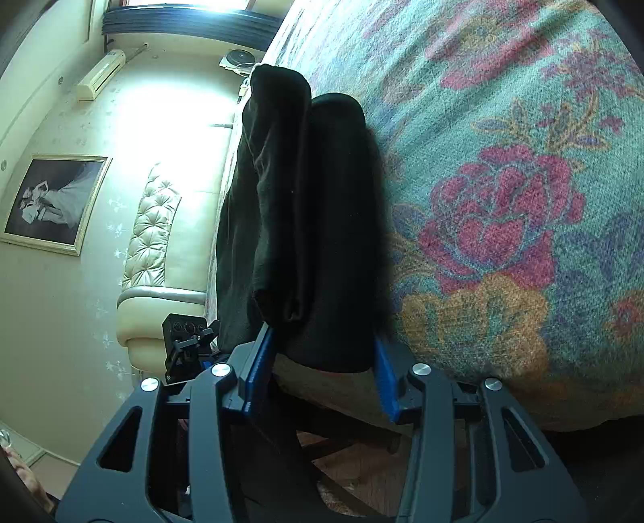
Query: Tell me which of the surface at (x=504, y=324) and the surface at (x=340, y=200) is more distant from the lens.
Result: surface at (x=340, y=200)
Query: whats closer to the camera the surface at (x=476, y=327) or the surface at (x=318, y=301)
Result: surface at (x=476, y=327)
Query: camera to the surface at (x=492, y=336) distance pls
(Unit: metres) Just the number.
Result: 0.067
